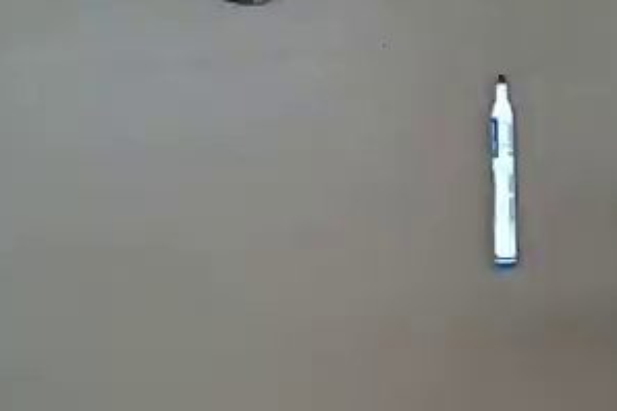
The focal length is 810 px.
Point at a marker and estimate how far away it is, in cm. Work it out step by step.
Pixel: (501, 113)
Edges: (501, 75), (506, 266)
Size in pixels = sqrt((506 - 501)**2 + (266 - 75)**2) = 191 px
True size ~ 13.5 cm
Distance from the camera = focal length * true size / size in pixels = 810 * 13.5 / 191 = 57.3 cm
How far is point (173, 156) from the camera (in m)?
0.591
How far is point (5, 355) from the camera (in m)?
0.622
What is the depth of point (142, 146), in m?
0.591
